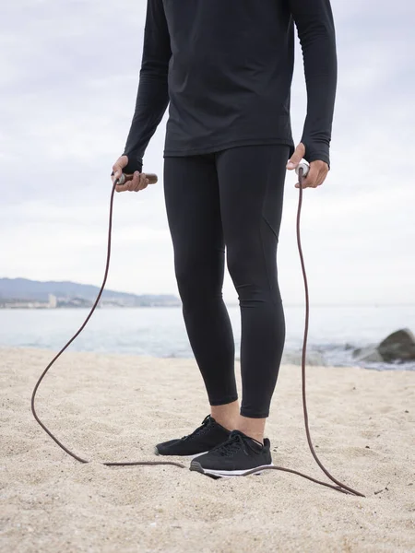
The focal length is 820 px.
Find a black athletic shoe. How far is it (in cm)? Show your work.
Position in the image: (234, 457)
Edges: (190, 466), (269, 449)
Size in pixels = sqrt((269 - 190)**2 + (466 - 449)**2) = 81 px
True size ~ 21.0 cm
Distance = focal length * true size / size in pixels = 820 * 21.0 / 81 = 212.6 cm
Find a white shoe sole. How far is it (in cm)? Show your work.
Position in the image: (231, 472)
Edges: (191, 469), (273, 465)
Size in pixels = sqrt((273 - 191)**2 + (469 - 465)**2) = 82 px
True size ~ 21.4 cm
Distance = focal length * true size / size in pixels = 820 * 21.4 / 82 = 214.0 cm
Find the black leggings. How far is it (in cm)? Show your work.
Position in the image: (251, 259)
Edges: (221, 150), (242, 414)
Size in pixels = sqrt((242 - 221)**2 + (414 - 150)**2) = 265 px
True size ~ 70.2 cm
Distance = focal length * true size / size in pixels = 820 * 70.2 / 265 = 217.2 cm
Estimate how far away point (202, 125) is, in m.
2.20
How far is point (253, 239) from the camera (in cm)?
212.8
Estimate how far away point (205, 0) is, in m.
2.19
